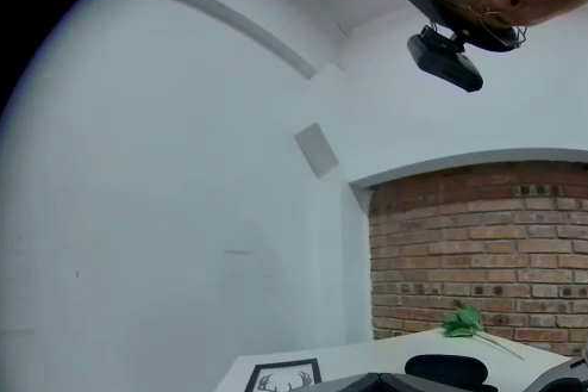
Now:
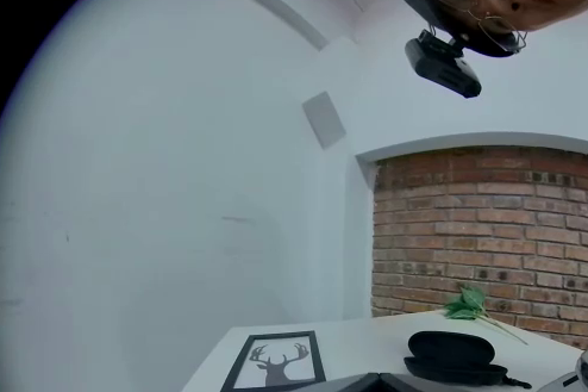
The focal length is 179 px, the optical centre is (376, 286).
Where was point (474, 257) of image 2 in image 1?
[469, 275]
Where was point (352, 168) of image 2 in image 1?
[347, 195]
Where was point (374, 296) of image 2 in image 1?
[374, 317]
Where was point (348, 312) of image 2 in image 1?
[349, 335]
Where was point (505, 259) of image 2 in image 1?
[499, 274]
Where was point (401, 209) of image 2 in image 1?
[395, 231]
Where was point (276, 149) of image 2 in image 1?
[273, 182]
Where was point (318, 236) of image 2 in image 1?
[317, 262]
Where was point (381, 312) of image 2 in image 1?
[382, 333]
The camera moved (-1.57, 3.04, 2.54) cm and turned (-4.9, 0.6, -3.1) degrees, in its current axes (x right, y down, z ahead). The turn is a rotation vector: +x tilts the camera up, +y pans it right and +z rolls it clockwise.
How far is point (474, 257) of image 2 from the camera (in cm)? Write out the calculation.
In image 1: (469, 275)
Lens distortion: too large to triangulate
Estimated depth ≈ 67.4 cm
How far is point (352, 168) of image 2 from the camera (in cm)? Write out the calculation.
In image 1: (347, 195)
Lens distortion: too large to triangulate
Estimated depth ≈ 70.6 cm
